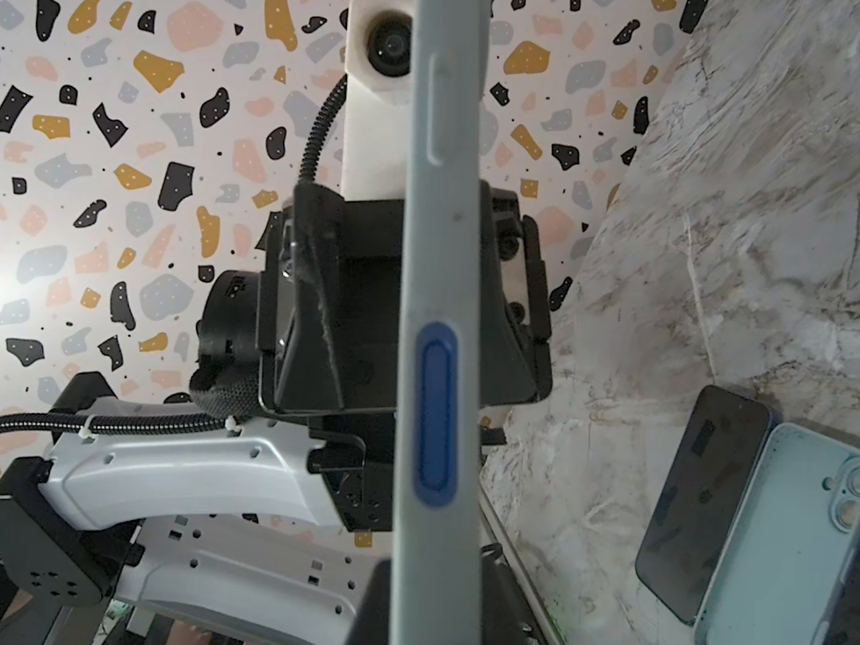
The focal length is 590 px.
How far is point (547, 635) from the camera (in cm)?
51.1
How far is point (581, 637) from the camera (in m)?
0.475
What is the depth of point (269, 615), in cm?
43.2
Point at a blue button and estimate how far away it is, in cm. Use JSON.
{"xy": [438, 346], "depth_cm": 7.6}
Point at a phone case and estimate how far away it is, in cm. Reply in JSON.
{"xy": [813, 489], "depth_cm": 35.4}
